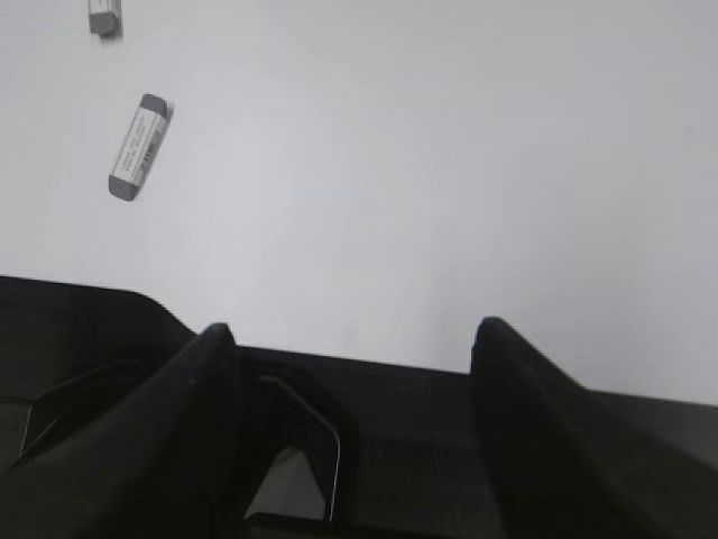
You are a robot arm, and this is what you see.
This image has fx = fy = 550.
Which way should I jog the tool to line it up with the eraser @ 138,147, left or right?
Left.

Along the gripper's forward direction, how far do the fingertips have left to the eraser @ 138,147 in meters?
Around 0.239 m.

